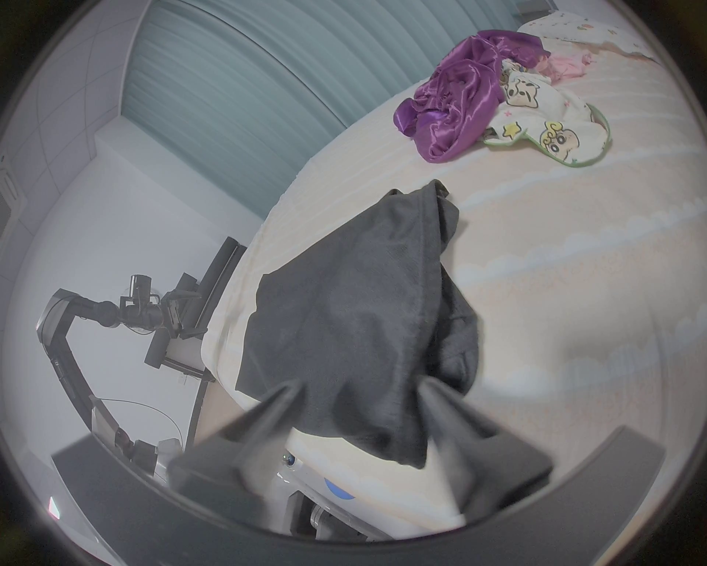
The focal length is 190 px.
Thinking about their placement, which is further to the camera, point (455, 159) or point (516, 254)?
point (455, 159)

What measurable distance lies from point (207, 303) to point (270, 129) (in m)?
1.813

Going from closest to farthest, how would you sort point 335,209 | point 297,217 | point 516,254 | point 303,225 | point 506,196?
point 516,254 → point 506,196 → point 335,209 → point 303,225 → point 297,217

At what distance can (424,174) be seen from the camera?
8.70 inches

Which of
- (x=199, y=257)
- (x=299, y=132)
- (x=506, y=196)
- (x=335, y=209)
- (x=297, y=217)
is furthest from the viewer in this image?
(x=199, y=257)

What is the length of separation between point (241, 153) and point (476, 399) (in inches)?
91.58

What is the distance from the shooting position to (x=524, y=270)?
0.097 meters

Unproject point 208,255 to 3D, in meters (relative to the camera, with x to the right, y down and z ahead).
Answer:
(-1.663, -0.320, 1.871)

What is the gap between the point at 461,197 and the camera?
0.533ft

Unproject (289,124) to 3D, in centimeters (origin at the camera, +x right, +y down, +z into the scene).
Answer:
(-53.5, -133.5, 126.7)

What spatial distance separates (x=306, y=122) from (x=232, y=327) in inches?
64.47

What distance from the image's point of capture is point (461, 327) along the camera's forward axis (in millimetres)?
106

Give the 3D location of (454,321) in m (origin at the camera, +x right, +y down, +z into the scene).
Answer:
(0.064, 0.024, 0.111)

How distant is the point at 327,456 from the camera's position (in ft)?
0.395

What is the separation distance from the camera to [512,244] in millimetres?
109

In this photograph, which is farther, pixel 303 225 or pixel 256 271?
pixel 256 271

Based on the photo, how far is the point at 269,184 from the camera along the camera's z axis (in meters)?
1.858

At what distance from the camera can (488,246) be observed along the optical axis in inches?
4.82

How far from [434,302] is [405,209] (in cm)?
8.6

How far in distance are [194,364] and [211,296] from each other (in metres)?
0.812

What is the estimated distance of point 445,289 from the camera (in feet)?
0.415

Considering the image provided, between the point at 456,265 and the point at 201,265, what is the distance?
8.067ft

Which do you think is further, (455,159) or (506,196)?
(455,159)
